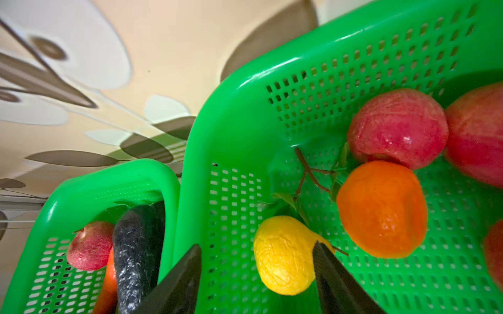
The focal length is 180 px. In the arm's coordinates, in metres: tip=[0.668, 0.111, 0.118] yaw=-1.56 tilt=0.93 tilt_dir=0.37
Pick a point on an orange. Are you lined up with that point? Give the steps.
Orange: pixel (381, 203)
Where the gripper would land if lowered vertically: (280, 246)
Gap right in the image ≈ 0.067 m
Gap up in the image ≈ 0.023 m
Image right, in the arm's axes = (cos(yaw), sin(yaw)) = (cos(-1.56), sin(-1.56)) = (0.011, -1.000)
Image up, in the arm's axes = (-sin(yaw), cos(yaw)) = (1.000, 0.011)
Move = gap right × image right + gap up × image up = 0.067 × (0.011, -1.000) + 0.023 × (1.000, 0.011) = (0.024, -0.067) m
Target = tip + move = (0.668, 0.111) + (0.024, -0.067) = (0.692, 0.044) m
Distance to move = √(0.024² + (-0.067)²) = 0.071 m
Lined up (within 0.02 m)? 0.071 ≥ 0.02, so no
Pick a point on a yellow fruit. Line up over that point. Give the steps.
Yellow fruit: pixel (285, 241)
Where the gripper would land if lowered vertically: (280, 246)
Gap right in the image ≈ 0.003 m
Gap up in the image ≈ 0.003 m
Image right, in the arm's axes = (cos(yaw), sin(yaw)) = (cos(-1.56), sin(-1.56)) = (0.011, -1.000)
Image up, in the arm's axes = (-sin(yaw), cos(yaw)) = (1.000, 0.011)
Move = gap right × image right + gap up × image up = 0.003 × (0.011, -1.000) + 0.003 × (1.000, 0.011) = (0.003, -0.003) m
Target = tip + move = (0.668, 0.111) + (0.003, -0.003) = (0.671, 0.108) m
Distance to move = √(0.003² + (-0.003)²) = 0.004 m
Lined up to begin with (within 0.02 m)? 0.004 < 0.02, so yes
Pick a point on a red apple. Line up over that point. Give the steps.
Red apple: pixel (399, 131)
Where the gripper would land if lowered vertically: (280, 246)
Gap right in the image ≈ 0.087 m
Gap up in the image ≈ 0.065 m
Image right, in the arm's axes = (cos(yaw), sin(yaw)) = (cos(-1.56), sin(-1.56)) = (0.011, -1.000)
Image up, in the arm's axes = (-sin(yaw), cos(yaw)) = (1.000, 0.011)
Move = gap right × image right + gap up × image up = 0.087 × (0.011, -1.000) + 0.065 × (1.000, 0.011) = (0.066, -0.086) m
Target = tip + move = (0.668, 0.111) + (0.066, -0.086) = (0.734, 0.025) m
Distance to move = √(0.066² + (-0.086)²) = 0.108 m
Lined up to begin with (within 0.02 m)? 0.108 ≥ 0.02, so no
